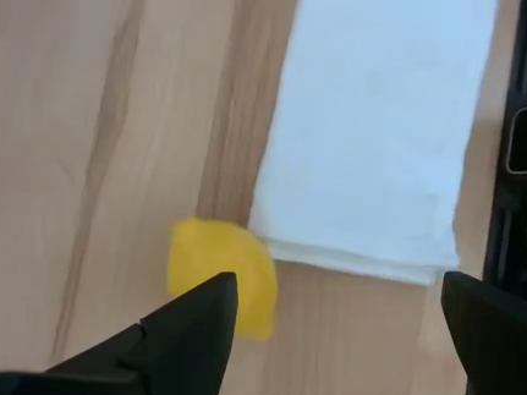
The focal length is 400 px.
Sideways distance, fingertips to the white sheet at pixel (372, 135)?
Maybe 0.025 m to the right.
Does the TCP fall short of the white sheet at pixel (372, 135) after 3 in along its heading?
Yes
